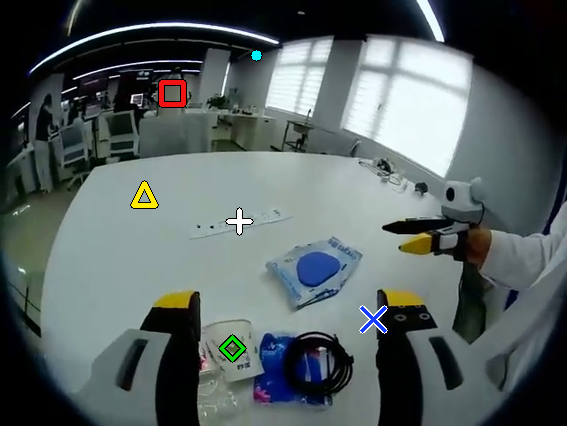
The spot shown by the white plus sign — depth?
Approximately 475 millimeters

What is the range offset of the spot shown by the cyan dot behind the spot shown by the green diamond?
Approximately 3904 millimeters

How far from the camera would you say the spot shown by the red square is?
Approximately 1683 millimeters

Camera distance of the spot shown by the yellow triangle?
Approximately 463 millimeters

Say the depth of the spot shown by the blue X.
Approximately 305 millimeters

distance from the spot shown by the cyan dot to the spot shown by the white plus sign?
Approximately 5946 millimeters

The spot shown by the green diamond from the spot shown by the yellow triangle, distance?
Approximately 531 millimeters

